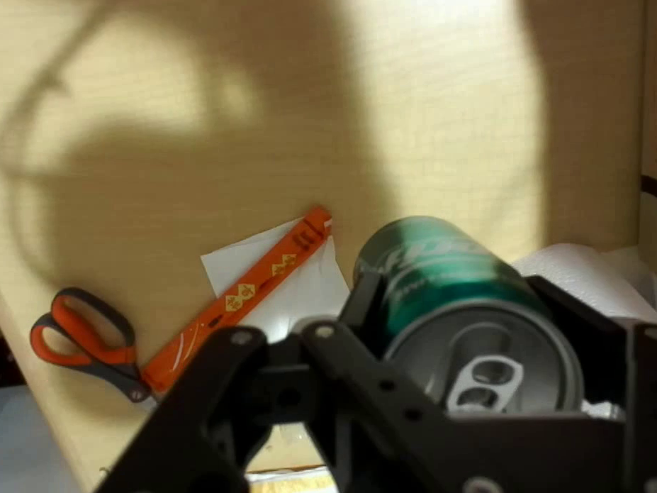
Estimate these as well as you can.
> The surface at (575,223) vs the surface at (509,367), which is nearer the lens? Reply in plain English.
The surface at (509,367).
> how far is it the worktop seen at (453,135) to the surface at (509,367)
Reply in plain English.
It's about 0.271 m.
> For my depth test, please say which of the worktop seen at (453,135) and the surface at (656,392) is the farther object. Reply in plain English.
It would be the worktop seen at (453,135).
